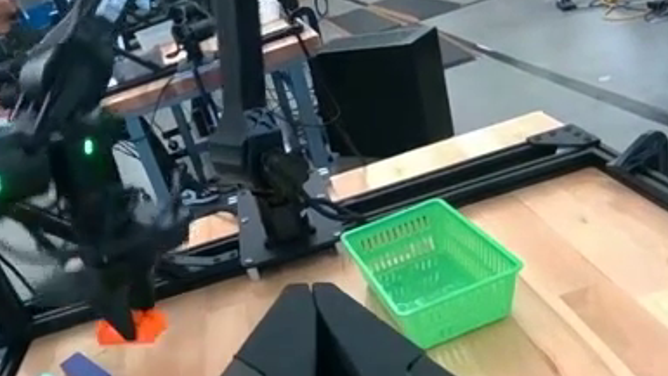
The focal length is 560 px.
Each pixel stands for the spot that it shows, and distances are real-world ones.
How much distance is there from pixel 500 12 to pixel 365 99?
7.838 ft

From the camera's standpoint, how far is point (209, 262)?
644 mm

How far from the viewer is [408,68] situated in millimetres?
2401

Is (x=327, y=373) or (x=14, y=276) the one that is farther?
(x=14, y=276)

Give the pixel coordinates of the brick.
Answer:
(111, 333)

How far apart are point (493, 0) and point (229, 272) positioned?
4.704m

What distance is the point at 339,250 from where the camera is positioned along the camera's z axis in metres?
0.642

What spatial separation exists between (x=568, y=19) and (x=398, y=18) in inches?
57.24

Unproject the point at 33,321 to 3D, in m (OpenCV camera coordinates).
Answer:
(-0.365, 0.162, 0.634)

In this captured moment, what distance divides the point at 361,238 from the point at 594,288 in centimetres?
20.8

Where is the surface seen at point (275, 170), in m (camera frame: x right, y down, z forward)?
(-0.066, -0.019, 0.611)

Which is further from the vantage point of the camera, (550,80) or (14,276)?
(550,80)

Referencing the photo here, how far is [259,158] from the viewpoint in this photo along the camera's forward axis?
61.0 centimetres

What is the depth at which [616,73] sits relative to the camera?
9.745ft

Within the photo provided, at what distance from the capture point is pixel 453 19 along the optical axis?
4.632m

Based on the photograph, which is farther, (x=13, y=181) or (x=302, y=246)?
(x=302, y=246)

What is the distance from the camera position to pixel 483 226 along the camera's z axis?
2.047ft

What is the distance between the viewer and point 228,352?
53.4 centimetres
